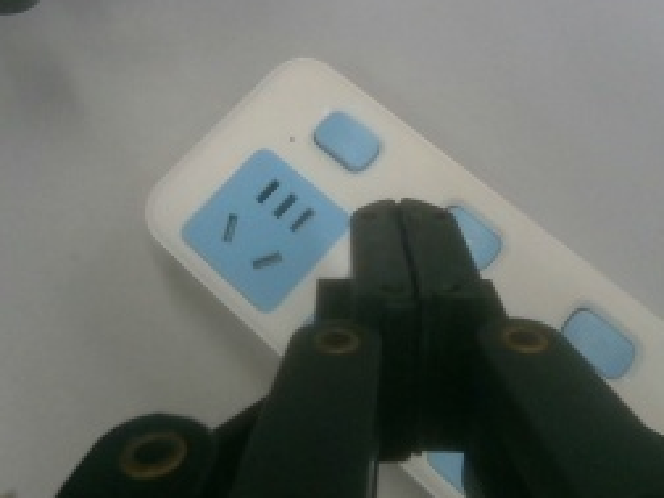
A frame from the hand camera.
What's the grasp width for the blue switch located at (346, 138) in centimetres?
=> roughly 1.2 centimeters
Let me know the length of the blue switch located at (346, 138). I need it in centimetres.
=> roughly 1.7 centimeters
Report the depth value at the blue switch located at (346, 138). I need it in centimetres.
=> roughly 15.8 centimeters
